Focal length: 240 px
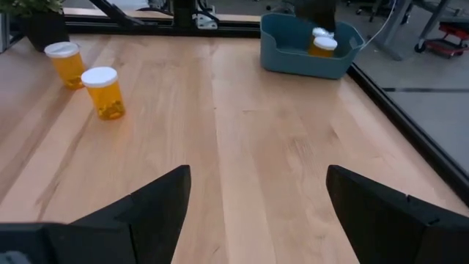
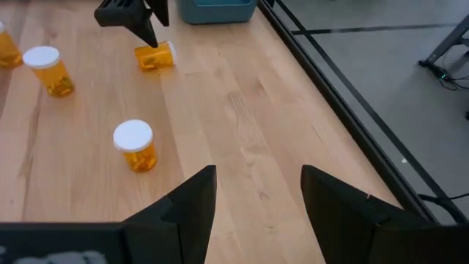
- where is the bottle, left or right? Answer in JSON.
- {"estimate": "left"}
